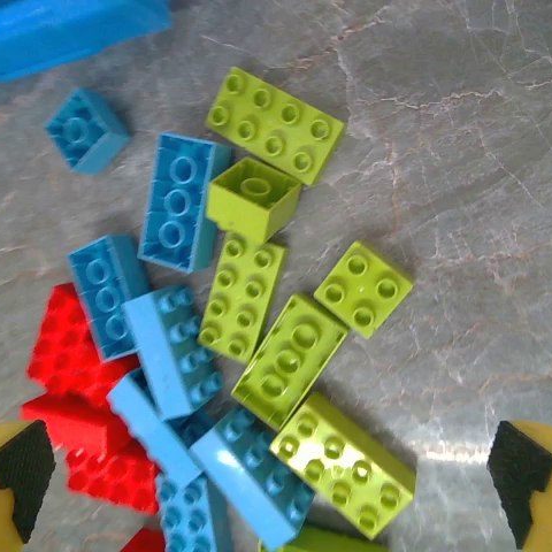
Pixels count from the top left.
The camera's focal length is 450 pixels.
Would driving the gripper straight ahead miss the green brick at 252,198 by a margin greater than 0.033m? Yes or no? No.
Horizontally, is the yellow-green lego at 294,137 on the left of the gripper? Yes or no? No.
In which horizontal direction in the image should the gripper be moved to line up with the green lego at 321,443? Right.
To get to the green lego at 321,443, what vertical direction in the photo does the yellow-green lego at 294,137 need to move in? Down.
